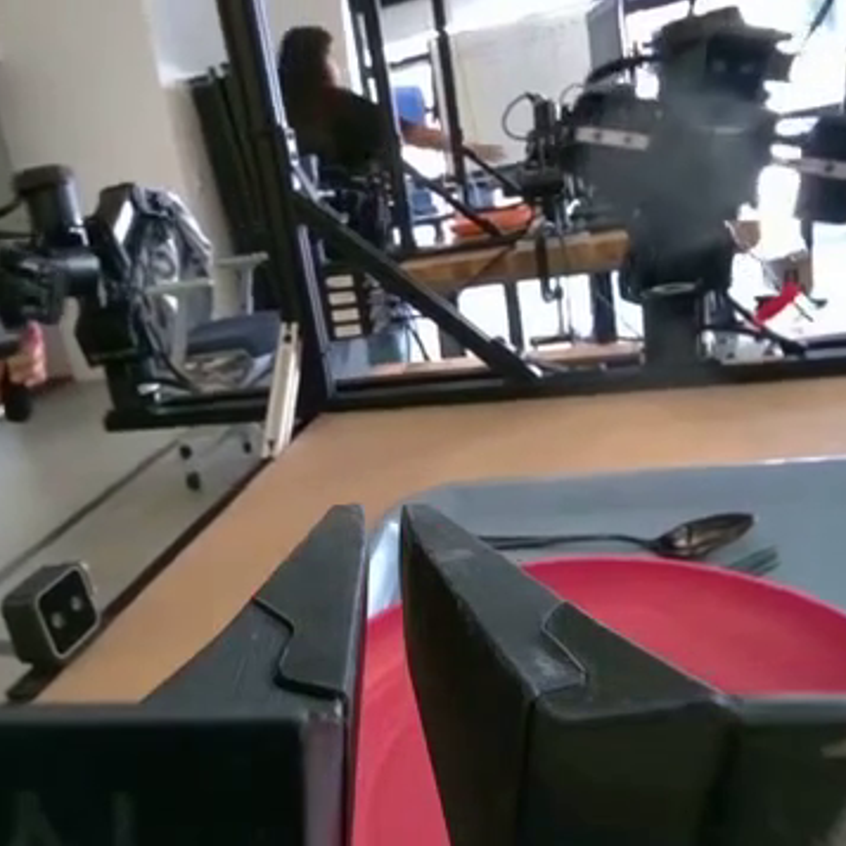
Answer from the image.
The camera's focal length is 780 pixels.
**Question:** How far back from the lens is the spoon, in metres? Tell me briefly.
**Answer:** That's 0.448 m.

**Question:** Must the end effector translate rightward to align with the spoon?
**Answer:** yes

